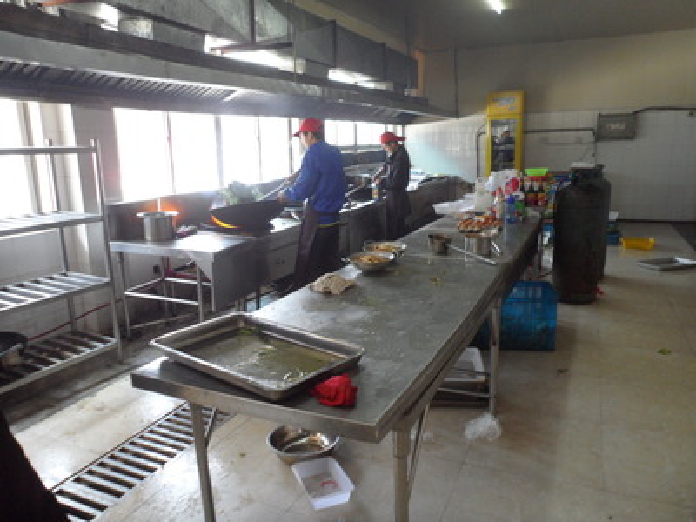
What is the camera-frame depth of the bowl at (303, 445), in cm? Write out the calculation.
Edge pixels: (267, 439), (333, 451)
Real size across the view ≈ 33.7 cm
Size in pixels = √((333 − 267)² + (451 − 439)²) = 67 px
Focal length ≈ 520 px
Distance = focal length × real size ÷ size in pixels = 520 × 33.7 ÷ 67 = 261.6 cm
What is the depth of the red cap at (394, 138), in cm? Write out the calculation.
Edge pixels: (380, 141), (404, 138)
Real size across the view ≈ 28.9 cm
Size in pixels = √((404 − 380)² + (141 − 138)²) = 24 px
Distance = focal length × real size ÷ size in pixels = 520 × 28.9 ÷ 24 = 626.2 cm
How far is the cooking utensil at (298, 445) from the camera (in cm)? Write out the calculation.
Edge pixels: (267, 439), (333, 451)
Real size across the view ≈ 33.7 cm
Size in pixels = √((333 − 267)² + (451 − 439)²) = 67 px
Distance = focal length × real size ÷ size in pixels = 520 × 33.7 ÷ 67 = 261.6 cm
